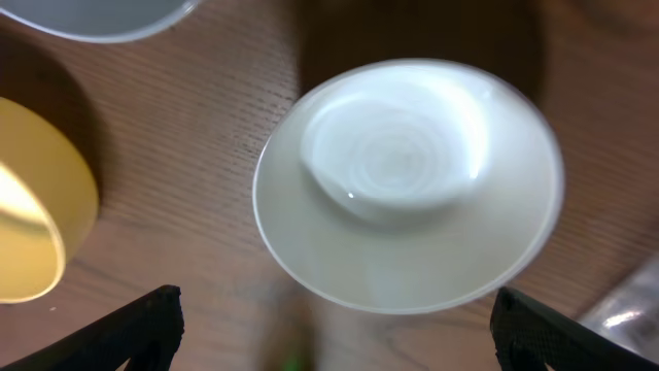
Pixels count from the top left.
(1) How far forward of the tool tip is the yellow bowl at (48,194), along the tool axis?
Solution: Looks like 6.4 centimeters.
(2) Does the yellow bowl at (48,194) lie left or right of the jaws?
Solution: Left, no doubt.
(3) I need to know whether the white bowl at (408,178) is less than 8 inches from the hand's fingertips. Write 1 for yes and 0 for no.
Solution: 1
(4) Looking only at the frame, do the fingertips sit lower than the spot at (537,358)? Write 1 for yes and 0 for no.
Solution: 0.
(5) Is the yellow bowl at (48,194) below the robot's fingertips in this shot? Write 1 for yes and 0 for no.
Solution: 0.
